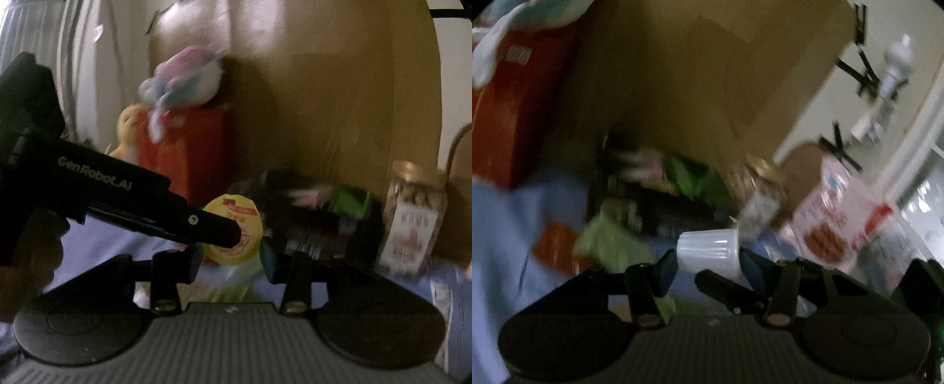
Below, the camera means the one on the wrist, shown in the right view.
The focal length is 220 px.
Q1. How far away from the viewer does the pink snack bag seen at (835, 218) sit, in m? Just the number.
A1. 0.413

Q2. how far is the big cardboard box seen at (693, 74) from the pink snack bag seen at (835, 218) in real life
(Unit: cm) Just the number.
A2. 38.7

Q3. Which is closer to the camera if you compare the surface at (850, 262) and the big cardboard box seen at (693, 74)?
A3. big cardboard box seen at (693, 74)

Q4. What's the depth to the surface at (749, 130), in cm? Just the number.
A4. 37.0

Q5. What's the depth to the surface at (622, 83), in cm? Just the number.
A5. 26.8

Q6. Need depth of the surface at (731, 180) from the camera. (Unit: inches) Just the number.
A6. 15.0

